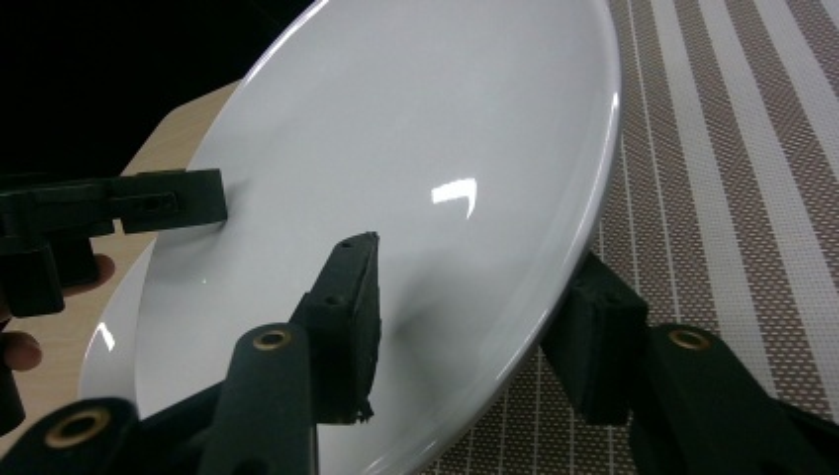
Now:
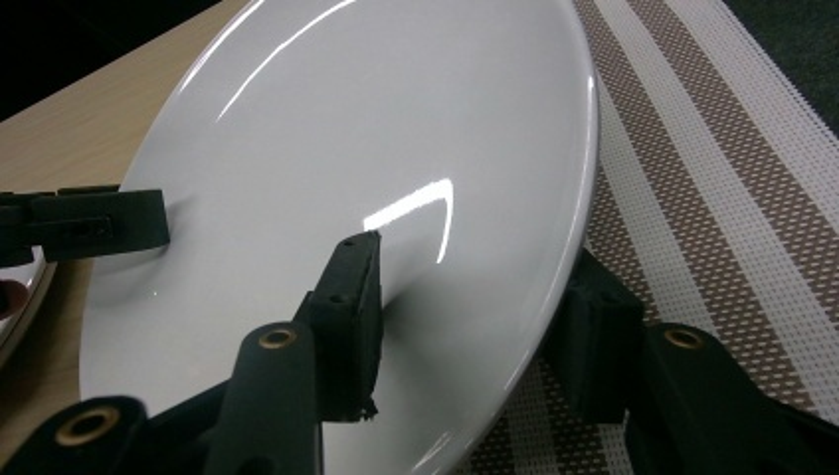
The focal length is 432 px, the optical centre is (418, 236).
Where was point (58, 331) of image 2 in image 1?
hidden
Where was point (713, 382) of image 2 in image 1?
on the gripper
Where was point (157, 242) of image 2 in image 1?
moved
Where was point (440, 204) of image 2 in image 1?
moved
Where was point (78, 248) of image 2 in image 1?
moved
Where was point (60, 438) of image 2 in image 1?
on the gripper
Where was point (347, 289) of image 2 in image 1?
on the gripper
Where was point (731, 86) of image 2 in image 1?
out of view
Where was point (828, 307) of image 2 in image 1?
out of view
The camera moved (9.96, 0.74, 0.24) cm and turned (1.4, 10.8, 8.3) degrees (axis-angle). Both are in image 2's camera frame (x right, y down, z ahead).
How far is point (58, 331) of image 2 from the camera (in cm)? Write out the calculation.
Match in image 1: hidden, so can't triangulate
Depth by eye ~ 23.7 cm
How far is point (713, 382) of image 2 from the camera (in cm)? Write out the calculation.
Match in image 1: it moves with the camera, so can't triangulate
Depth by eye ~ 5.7 cm
